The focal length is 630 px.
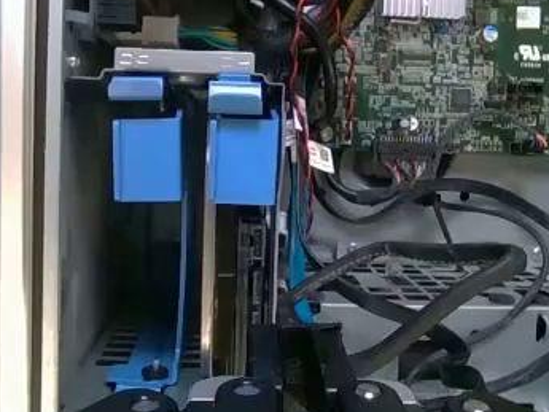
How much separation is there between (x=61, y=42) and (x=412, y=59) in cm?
20.9

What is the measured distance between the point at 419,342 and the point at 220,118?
138mm

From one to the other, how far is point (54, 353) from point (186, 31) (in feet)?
0.44

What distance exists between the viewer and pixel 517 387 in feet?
0.89

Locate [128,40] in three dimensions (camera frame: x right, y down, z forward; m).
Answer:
(-0.054, -0.061, 0.227)

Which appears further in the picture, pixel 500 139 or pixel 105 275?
pixel 500 139

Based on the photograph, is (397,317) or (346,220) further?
(346,220)

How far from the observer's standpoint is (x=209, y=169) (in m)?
0.19

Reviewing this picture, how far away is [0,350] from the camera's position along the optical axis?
348 millimetres

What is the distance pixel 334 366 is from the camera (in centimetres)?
13.1

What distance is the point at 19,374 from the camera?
1.150ft

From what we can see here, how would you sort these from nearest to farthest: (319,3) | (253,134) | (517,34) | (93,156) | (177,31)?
1. (253,134)
2. (93,156)
3. (177,31)
4. (319,3)
5. (517,34)

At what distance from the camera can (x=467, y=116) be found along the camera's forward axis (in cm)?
33.5

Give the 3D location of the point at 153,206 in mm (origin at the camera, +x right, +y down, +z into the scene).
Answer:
(-65, 0, 338)

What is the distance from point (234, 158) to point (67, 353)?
85mm

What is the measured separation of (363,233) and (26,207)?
187 millimetres

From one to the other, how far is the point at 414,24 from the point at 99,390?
0.775ft

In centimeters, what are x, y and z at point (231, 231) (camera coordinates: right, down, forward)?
(-1.4, 0.8, 20.0)

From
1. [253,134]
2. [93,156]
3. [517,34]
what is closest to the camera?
[253,134]

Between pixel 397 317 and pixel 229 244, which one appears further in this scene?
pixel 397 317

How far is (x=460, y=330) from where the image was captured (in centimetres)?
27.0

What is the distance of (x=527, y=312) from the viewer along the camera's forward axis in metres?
0.27

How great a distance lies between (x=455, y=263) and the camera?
0.35 m
